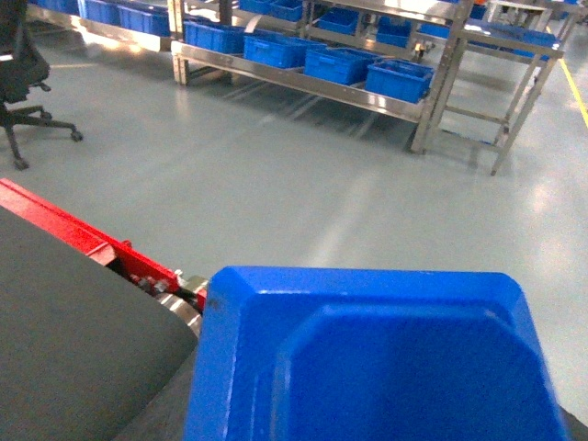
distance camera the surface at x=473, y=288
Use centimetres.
It's about 7.5 centimetres away.

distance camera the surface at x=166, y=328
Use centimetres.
It's about 38.7 centimetres away.

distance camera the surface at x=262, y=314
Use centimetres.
It's about 7.2 centimetres away.

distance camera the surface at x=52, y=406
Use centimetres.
It's about 30.9 centimetres away.

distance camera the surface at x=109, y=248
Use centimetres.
It's about 45.8 centimetres away.

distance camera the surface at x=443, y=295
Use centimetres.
It's about 7.2 centimetres away.

